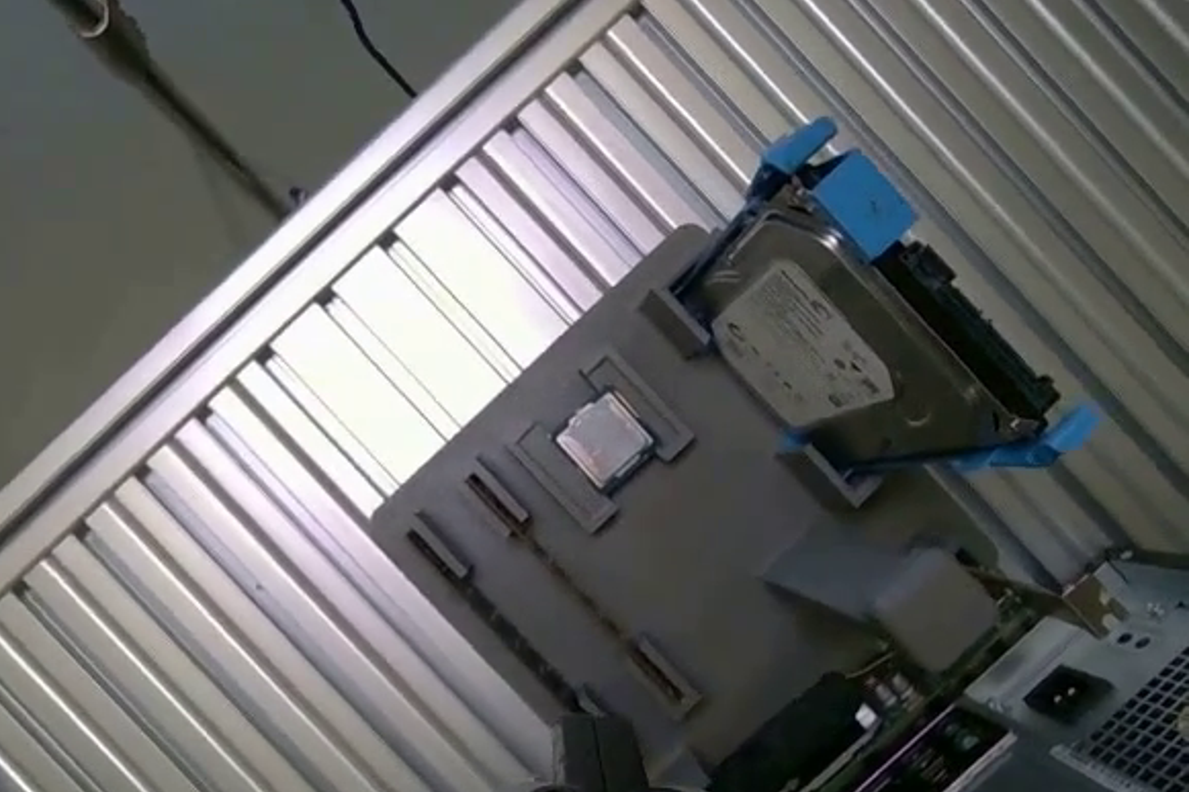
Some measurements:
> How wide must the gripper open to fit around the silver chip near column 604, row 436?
1.3 inches, roughly.
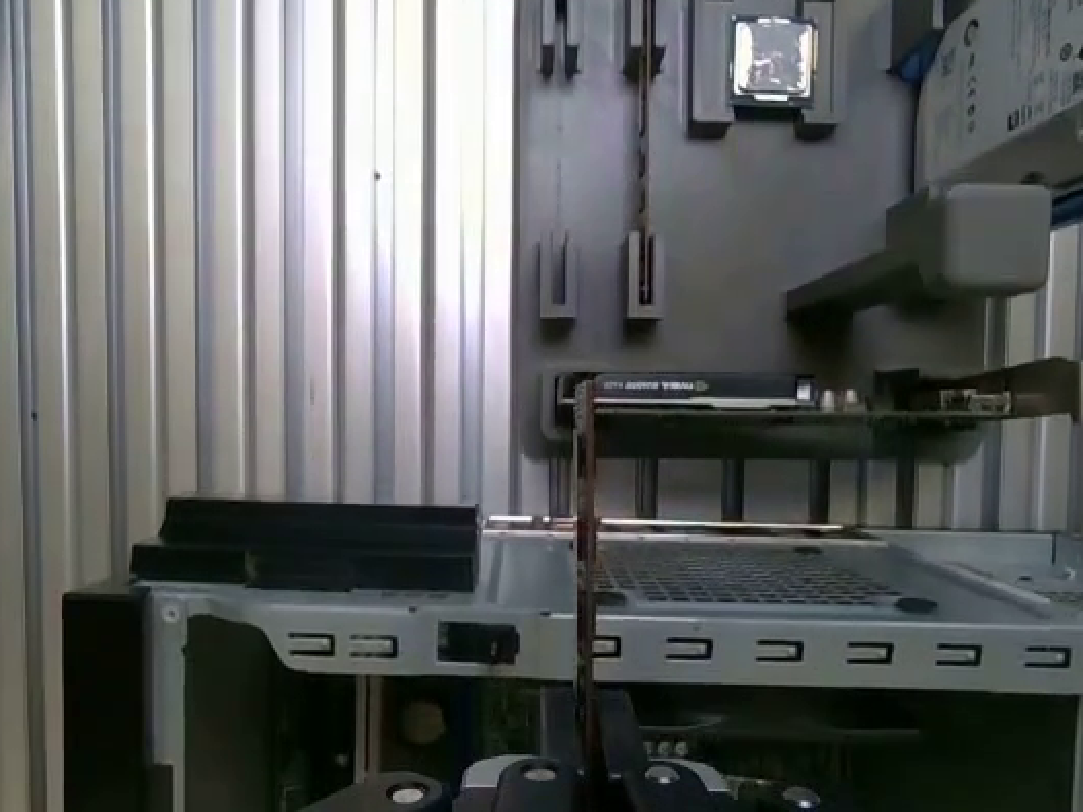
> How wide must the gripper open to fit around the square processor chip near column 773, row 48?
1.4 inches, roughly.
